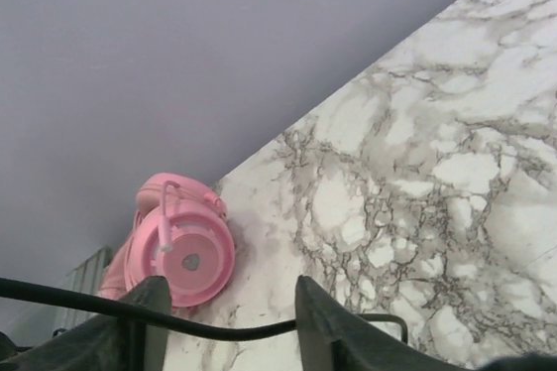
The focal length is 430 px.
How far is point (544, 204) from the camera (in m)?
0.290
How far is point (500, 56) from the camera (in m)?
0.414
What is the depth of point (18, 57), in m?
0.533
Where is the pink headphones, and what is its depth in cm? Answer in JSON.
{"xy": [177, 247], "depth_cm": 40.2}
